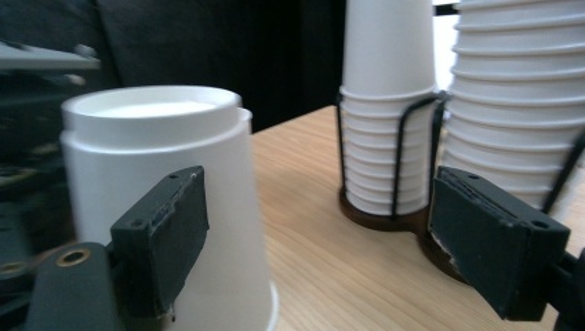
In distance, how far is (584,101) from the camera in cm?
16.5

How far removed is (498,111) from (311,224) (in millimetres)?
201

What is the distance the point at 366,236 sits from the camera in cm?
29.8

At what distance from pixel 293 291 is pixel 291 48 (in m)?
1.298

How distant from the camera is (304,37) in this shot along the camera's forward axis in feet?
4.388

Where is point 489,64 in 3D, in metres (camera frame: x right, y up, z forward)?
(0.120, 0.062, 0.180)

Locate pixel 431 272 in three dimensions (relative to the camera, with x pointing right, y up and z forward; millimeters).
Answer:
(117, -89, 249)

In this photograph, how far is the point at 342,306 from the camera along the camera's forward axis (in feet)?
0.755

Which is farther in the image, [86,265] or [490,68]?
[490,68]

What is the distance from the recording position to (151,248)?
63 mm

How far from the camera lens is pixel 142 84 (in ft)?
3.605

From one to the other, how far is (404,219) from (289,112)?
1.225 m

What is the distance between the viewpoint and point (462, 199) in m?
0.079

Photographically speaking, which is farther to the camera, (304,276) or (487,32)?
(304,276)

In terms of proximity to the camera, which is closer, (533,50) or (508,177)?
(533,50)

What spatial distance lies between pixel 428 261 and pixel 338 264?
0.078m

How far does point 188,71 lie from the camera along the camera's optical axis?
1163 millimetres

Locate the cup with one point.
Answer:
(233,210)
